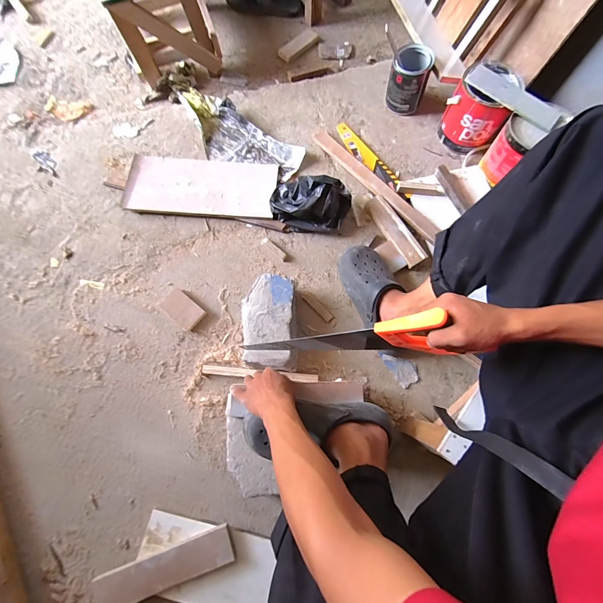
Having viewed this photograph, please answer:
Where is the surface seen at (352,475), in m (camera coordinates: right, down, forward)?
(0.070, 0.238, 0.416)

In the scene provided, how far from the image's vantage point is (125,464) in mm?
660

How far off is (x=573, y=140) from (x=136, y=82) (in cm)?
117.6

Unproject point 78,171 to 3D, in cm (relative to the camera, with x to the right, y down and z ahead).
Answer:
(-62.3, -36.5, 85.6)

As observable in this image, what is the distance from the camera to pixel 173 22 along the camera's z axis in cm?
110.4

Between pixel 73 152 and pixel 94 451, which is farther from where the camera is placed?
pixel 73 152

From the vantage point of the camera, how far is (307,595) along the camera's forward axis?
0.950 feet

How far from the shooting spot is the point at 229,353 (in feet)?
2.371

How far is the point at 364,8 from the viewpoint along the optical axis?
1.106m

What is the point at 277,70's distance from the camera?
1006 mm

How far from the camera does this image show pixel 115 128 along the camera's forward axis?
2.946 ft

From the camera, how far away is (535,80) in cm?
81.4

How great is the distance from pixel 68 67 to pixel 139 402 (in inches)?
43.85

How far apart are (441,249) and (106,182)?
87.8 cm

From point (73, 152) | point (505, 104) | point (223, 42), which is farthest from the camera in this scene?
point (223, 42)

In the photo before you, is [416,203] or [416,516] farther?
[416,203]

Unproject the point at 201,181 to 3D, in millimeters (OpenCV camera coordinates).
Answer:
(-273, -327, 834)

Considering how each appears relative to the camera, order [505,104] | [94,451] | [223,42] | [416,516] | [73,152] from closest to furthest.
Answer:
[416,516]
[94,451]
[505,104]
[73,152]
[223,42]

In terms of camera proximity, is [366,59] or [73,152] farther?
[366,59]

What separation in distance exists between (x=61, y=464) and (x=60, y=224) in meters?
0.591

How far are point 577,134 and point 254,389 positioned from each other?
0.602 m

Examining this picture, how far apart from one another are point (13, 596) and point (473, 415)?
0.907m

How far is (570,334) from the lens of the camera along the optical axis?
1.128ft
